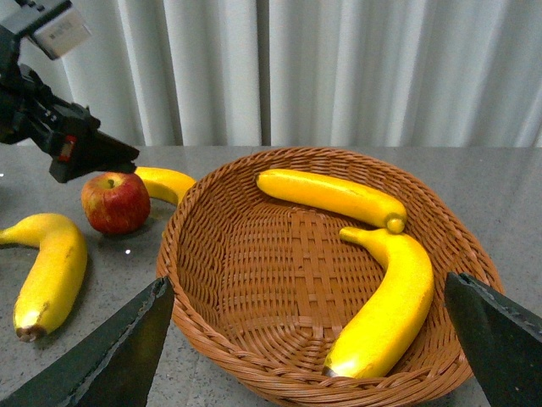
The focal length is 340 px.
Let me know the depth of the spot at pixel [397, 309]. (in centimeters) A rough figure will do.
23cm
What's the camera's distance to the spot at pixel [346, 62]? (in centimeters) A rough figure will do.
58cm
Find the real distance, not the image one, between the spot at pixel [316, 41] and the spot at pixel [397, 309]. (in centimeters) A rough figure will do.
50cm
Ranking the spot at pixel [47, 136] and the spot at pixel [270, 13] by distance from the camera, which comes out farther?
the spot at pixel [270, 13]
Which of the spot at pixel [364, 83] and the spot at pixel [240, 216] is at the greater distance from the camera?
the spot at pixel [364, 83]
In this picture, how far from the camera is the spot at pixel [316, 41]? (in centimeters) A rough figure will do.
58cm
